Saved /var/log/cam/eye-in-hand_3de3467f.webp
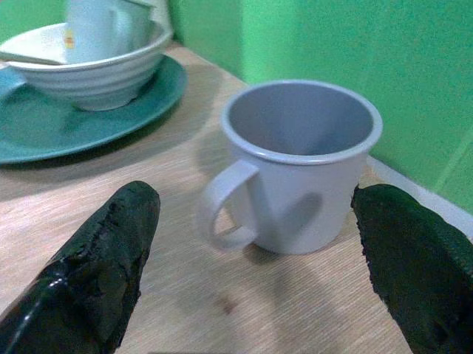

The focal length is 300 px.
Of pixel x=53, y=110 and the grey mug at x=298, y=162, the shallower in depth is the grey mug at x=298, y=162.
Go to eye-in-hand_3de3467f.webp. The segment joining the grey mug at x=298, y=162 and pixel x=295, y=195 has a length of two centimetres.
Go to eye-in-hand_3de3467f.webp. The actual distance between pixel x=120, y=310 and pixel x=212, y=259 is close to eleven centimetres.
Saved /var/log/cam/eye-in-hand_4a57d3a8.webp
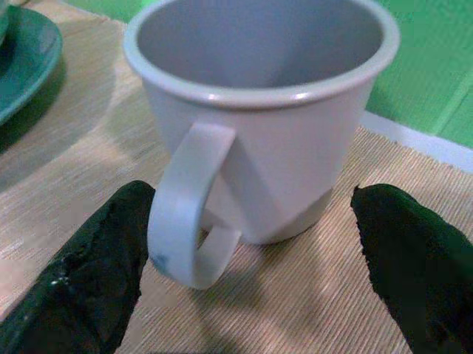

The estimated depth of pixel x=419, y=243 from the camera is seven centimetres.
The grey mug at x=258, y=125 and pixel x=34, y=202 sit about thirteen centimetres from each other.
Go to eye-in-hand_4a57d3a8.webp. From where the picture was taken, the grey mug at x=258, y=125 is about seven centimetres away.
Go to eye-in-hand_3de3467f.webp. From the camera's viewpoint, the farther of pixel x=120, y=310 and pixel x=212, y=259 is pixel x=212, y=259.
